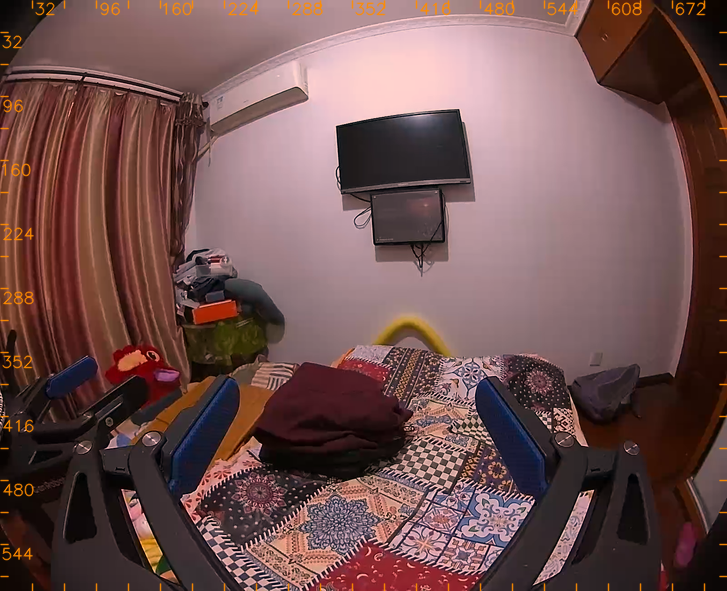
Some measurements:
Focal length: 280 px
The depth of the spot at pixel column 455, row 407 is 2 ft.
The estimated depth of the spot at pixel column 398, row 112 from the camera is 5 ft.
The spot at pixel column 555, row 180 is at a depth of 4 ft.
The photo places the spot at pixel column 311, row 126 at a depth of 5 ft.
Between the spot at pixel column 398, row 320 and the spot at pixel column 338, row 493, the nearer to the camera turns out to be the spot at pixel column 338, row 493.
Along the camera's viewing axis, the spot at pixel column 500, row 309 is 5 ft out.
